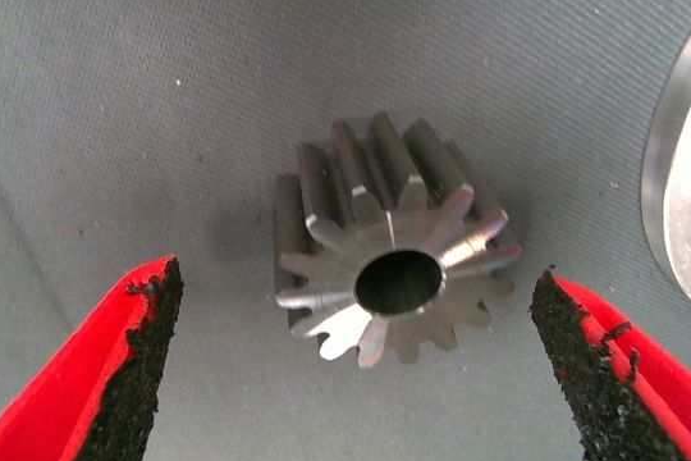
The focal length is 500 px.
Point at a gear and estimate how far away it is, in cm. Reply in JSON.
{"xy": [394, 247], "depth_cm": 8.3}
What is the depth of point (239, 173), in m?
0.103
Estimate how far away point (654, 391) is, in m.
0.068
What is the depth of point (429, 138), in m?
0.094
